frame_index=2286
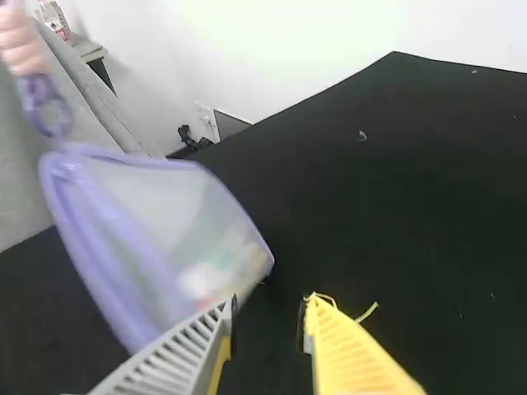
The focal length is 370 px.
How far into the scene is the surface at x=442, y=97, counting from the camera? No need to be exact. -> About 49 cm
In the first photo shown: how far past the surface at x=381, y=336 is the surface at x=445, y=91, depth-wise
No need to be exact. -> About 21 cm
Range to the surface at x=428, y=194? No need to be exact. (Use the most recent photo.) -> About 38 cm
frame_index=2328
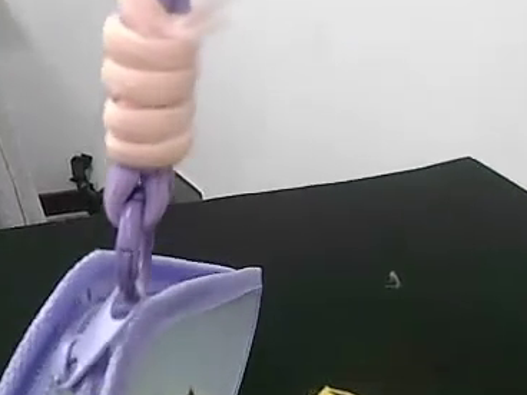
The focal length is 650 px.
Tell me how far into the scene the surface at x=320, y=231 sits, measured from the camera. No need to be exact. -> About 52 cm
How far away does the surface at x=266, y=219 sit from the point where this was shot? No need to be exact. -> About 52 cm
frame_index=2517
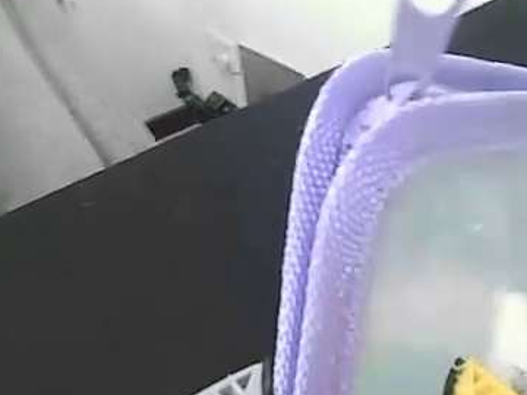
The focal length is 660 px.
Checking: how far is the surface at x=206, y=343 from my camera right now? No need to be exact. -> About 35 cm
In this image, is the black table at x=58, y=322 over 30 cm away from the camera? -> Yes
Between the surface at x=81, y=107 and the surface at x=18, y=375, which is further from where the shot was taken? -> The surface at x=81, y=107
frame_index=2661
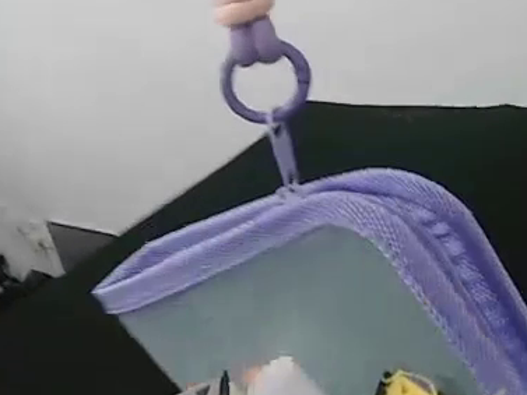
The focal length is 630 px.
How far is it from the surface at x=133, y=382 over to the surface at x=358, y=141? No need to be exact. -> About 30 cm
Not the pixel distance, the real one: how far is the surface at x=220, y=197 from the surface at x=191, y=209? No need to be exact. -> About 3 cm
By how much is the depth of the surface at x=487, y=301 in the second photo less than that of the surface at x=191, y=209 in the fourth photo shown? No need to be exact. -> 10 cm
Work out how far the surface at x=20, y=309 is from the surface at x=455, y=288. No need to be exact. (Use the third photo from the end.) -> About 31 cm
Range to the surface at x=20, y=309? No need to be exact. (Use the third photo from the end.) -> About 40 cm
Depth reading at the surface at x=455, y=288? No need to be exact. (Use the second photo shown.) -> About 49 cm
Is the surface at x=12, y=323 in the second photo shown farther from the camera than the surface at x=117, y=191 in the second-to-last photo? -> No
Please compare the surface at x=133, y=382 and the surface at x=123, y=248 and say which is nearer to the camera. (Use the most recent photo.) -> The surface at x=133, y=382
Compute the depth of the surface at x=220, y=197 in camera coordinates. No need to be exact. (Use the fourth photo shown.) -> About 58 cm
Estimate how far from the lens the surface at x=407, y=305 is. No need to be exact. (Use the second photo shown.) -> About 45 cm
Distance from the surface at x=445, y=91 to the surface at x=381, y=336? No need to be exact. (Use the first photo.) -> About 36 cm
